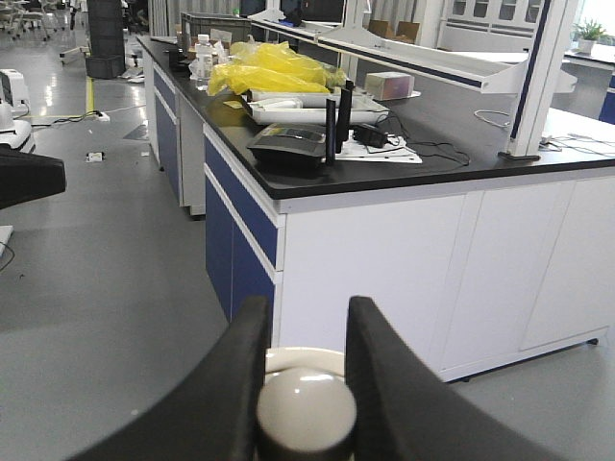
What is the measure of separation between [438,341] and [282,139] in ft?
2.567

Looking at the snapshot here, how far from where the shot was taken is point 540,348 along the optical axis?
1683 mm

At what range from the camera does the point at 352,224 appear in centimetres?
110.1

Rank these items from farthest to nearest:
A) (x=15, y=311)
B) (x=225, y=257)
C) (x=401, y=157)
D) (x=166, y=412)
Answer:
(x=15, y=311) > (x=225, y=257) > (x=401, y=157) > (x=166, y=412)

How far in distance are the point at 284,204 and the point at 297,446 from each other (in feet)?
3.062

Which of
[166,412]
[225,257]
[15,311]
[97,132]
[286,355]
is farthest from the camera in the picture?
[97,132]

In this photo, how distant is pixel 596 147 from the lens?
1.447 meters

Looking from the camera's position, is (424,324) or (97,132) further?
(97,132)

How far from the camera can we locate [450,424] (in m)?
0.067

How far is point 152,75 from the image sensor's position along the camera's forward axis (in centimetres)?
294.4

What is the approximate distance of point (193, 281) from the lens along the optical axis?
1967mm

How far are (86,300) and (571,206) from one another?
67.12 inches

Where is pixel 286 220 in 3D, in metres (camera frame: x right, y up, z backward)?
(-0.055, -0.013, -1.033)

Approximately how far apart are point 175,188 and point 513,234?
181.1cm

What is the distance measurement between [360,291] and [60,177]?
95.0 centimetres

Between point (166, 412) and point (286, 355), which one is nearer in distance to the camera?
point (166, 412)

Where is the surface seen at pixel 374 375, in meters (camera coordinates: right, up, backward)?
(0.011, -0.028, -0.083)

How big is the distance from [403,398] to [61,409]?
1552mm

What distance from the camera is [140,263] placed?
81.39 inches

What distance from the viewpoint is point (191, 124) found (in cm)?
227.4

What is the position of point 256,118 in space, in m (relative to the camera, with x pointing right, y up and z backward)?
(-0.161, 0.276, -1.363)

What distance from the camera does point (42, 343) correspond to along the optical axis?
157.9 centimetres
